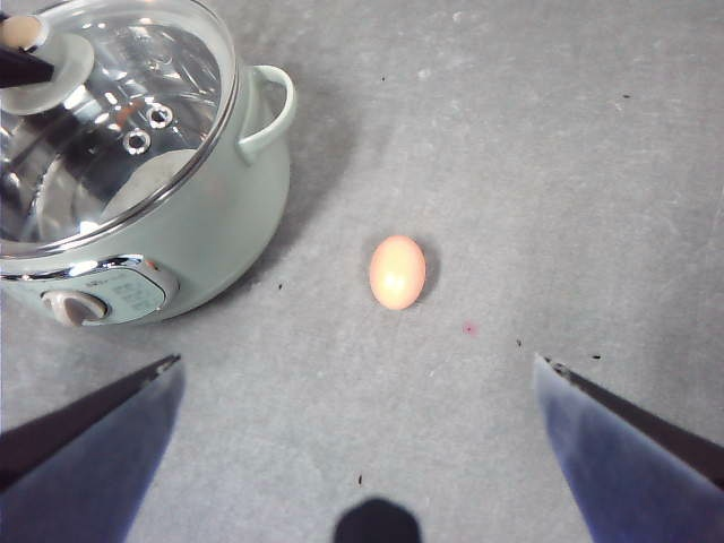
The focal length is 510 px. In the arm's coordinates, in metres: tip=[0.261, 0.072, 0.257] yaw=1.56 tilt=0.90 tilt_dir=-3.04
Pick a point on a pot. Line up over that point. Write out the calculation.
Pot: pixel (139, 243)
Where the gripper would land: (417, 487)
Offset right in the picture ≈ -0.163 m
Offset up in the picture ≈ 0.130 m
Picture right, in the arm's axes = (cos(yaw), sin(yaw)) = (cos(1.56), sin(1.56)) = (0.011, 1.000)
Picture up, in the arm's axes = (-sin(yaw), cos(yaw)) = (-1.000, 0.011)
Move = offset right × picture right + offset up × picture up = -0.163 × (0.011, 1.000) + 0.130 × (-1.000, 0.011) = (-0.132, -0.162) m
Goal = tip + move = (0.261, 0.072) + (-0.132, -0.162) = (0.129, -0.090) m
Distance to move = √((-0.132)² + (-0.162)²) = 0.209 m
Lined up already (within 0.02 m)? 0.209 ≥ 0.02, so no
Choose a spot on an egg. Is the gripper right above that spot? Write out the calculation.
Egg: pixel (398, 259)
Where the gripper would land: (417, 487)
Offset right in the picture ≈ -0.006 m
Offset up in the picture ≈ 0.151 m
Picture right, in the arm's axes = (cos(yaw), sin(yaw)) = (cos(1.56), sin(1.56)) = (0.011, 1.000)
Picture up, in the arm's axes = (-sin(yaw), cos(yaw)) = (-1.000, 0.011)
Move = offset right × picture right + offset up × picture up = -0.006 × (0.011, 1.000) + 0.151 × (-1.000, 0.011) = (-0.151, -0.004) m
Goal = tip + move = (0.261, 0.072) + (-0.151, -0.004) = (0.110, 0.068) m
Distance to move = √((-0.151)² + (-0.004)²) = 0.151 m
Lined up (within 0.02 m)? 0.151 ≥ 0.02, so no
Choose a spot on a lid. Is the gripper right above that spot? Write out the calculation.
Lid: pixel (98, 140)
Where the gripper would land: (417, 487)
Offset right in the picture ≈ -0.266 m
Offset up in the picture ≈ 0.279 m
Picture right, in the arm's axes = (cos(yaw), sin(yaw)) = (cos(1.56), sin(1.56)) = (0.011, 1.000)
Picture up, in the arm's axes = (-sin(yaw), cos(yaw)) = (-1.000, 0.011)
Move = offset right × picture right + offset up × picture up = -0.266 × (0.011, 1.000) + 0.279 × (-1.000, 0.011) = (-0.282, -0.263) m
Goal = tip + move = (0.261, 0.072) + (-0.282, -0.263) = (-0.021, -0.191) m
Distance to move = √((-0.282)² + (-0.263)²) = 0.386 m
Lined up (within 0.02 m)? 0.386 ≥ 0.02, so no
